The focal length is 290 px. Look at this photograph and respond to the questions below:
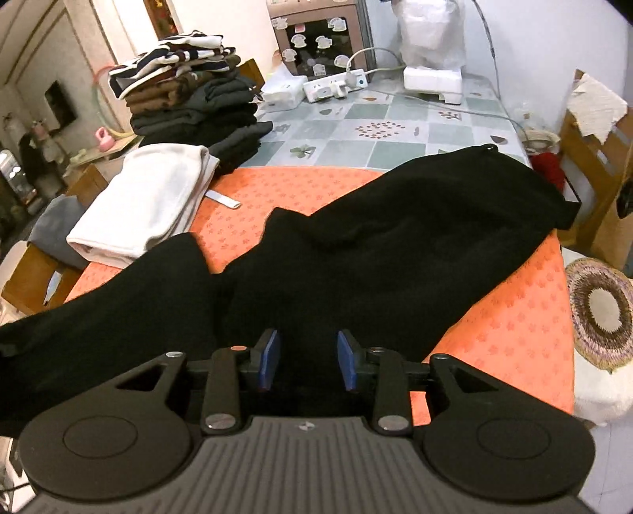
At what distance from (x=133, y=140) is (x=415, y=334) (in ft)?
10.976

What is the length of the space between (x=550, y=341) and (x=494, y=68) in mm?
1016

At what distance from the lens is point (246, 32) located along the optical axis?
91.9 centimetres

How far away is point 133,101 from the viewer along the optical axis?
47.1 centimetres

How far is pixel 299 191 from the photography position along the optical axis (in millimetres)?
472

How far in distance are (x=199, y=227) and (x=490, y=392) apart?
0.482 m

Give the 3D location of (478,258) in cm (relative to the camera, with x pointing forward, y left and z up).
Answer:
(27.6, -18.0, 0.8)

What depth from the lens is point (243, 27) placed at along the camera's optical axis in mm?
898

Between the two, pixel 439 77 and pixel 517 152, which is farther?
pixel 439 77

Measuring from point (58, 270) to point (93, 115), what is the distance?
3323 millimetres

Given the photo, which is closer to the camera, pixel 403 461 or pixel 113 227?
pixel 403 461

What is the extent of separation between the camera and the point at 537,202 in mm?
307

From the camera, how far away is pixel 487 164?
1.143ft

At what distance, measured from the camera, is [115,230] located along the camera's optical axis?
1.354 feet

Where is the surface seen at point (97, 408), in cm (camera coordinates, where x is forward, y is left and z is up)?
(5.1, 5.0, -3.4)

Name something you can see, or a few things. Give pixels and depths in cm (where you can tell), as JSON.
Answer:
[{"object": "folded white garment", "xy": [146, 206], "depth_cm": 43.7}, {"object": "woven cushion", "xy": [605, 316]}, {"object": "tiled tablecloth", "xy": [396, 131], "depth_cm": 55.1}, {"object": "black garment", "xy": [396, 237]}, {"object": "orange mat", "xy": [510, 324], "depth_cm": 25.6}]

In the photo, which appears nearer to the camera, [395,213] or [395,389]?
[395,389]

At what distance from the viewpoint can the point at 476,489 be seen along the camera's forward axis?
3.3 centimetres
